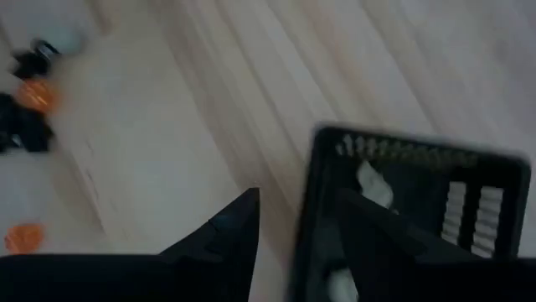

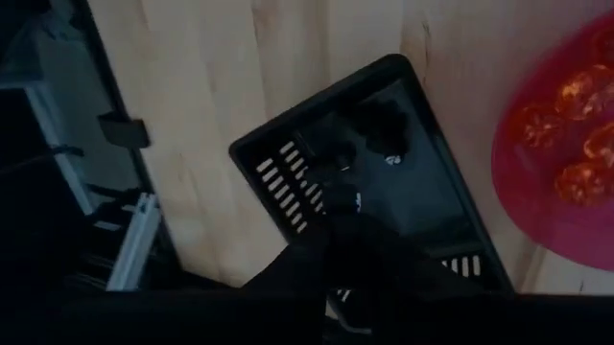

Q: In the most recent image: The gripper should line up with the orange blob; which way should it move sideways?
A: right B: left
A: A: right
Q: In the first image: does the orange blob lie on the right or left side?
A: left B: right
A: A: left
